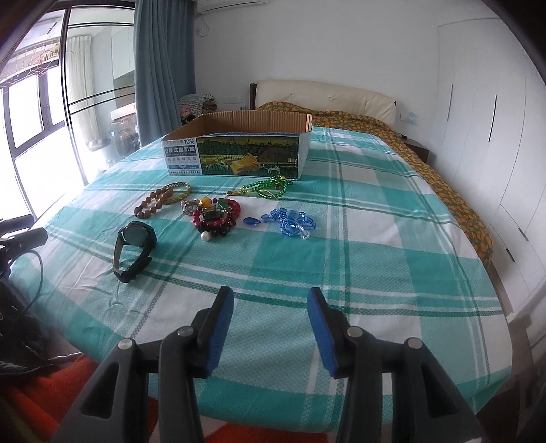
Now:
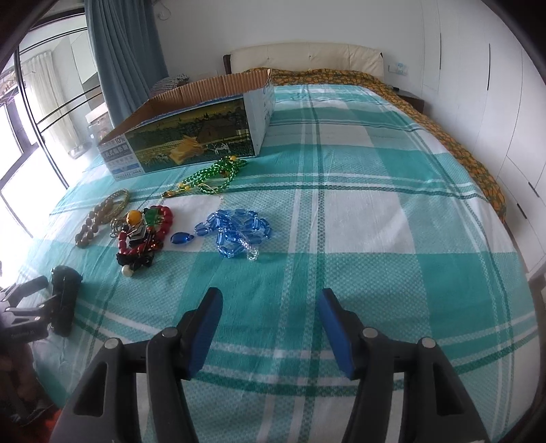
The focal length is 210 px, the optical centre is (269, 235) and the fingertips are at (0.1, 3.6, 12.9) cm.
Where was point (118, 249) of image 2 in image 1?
[191, 222]
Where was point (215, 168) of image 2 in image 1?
[271, 182]
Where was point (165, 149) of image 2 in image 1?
[228, 160]
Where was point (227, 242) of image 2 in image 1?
[288, 227]
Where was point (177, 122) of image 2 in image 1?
[245, 142]
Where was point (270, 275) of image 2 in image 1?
[316, 248]
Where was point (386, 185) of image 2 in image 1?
[386, 210]
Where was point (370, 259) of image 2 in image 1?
[375, 246]
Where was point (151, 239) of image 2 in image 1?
[228, 218]
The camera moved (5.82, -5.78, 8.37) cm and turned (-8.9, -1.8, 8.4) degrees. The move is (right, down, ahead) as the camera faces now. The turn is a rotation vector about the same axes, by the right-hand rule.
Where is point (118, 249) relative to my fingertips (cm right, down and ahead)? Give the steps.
Match in image 1: (191, 222)
Lens distortion: too large to triangulate
Estimated depth ≈ 18.3 cm
Right of the camera ≈ -16.2 cm
Down from the camera ≈ 1.5 cm
Offset = (right, down, depth) − fingertips = (-16.2, 1.5, 18.3) − (0.1, 3.6, 12.9) = (-16.3, -2.1, 5.4) cm
Between the fingers? no
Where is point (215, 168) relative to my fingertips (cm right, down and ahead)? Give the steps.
Match in image 1: (271, 182)
Lens distortion: small
With the camera's turn undone = (271, 182) rotated by (8.9, 1.8, -8.4) degrees = (267, 145)
Shift in x = 267 − 215 = 52 px
Pixels from centre = 267 − 269 = -2 px
Depth = (focal length × move right − pixels from centre × move ahead) / shift = (210 × 5.82 − (-2) × 8.37) / 52 = (1222.2 − (-16.74)) / 52 = 1238.94 / 52 = 23.8 cm
Right of the camera ≈ -6.4 cm
Down from the camera ≈ -8.1 cm
Offset = (right, down, depth) − fingertips = (-6.4, -8.1, 23.8) − (0.1, 3.6, 12.9) = (-6.5, -11.7, 10.9) cm
Between the fingers? no
